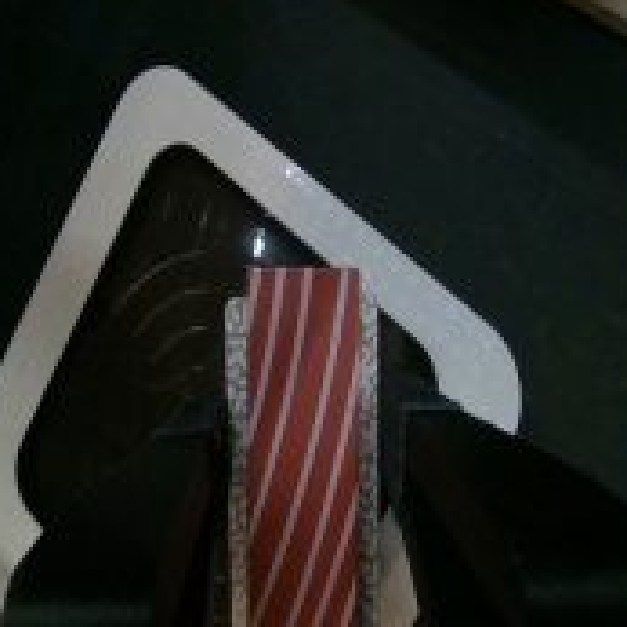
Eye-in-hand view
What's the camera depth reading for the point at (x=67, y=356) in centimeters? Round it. 20cm
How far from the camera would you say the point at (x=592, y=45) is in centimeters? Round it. 18cm
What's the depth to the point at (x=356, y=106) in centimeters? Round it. 19cm
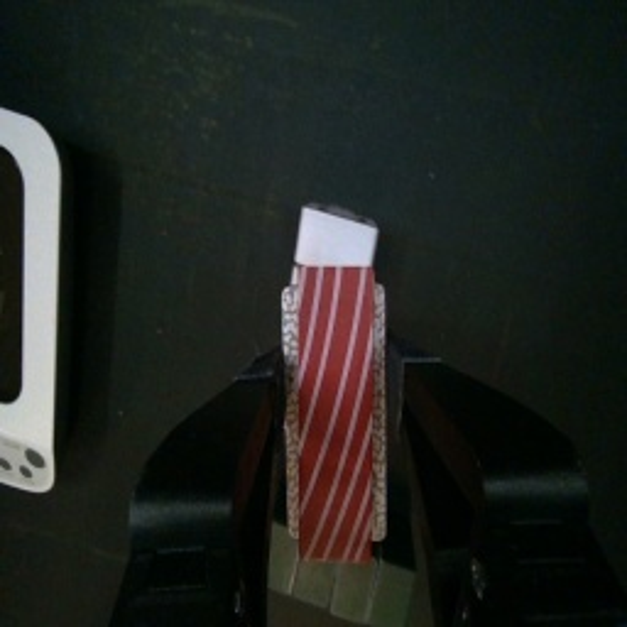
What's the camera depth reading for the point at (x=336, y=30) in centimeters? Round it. 20cm
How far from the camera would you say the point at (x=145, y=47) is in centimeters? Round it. 21cm
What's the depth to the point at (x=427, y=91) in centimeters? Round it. 20cm
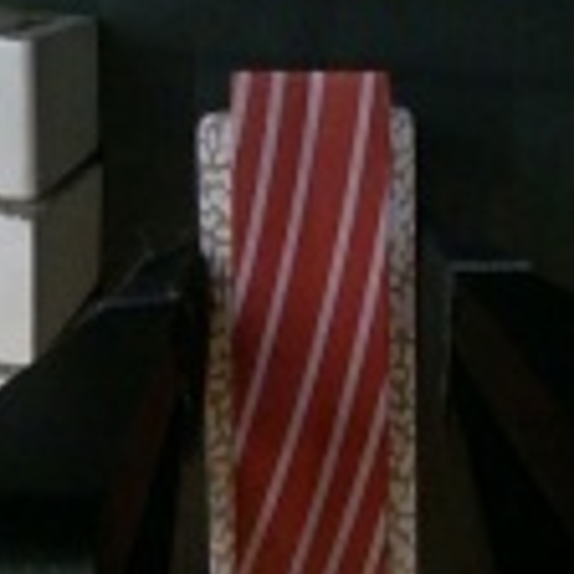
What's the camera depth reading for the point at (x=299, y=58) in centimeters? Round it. 16cm
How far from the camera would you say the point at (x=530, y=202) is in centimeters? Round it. 16cm
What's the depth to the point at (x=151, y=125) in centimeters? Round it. 17cm
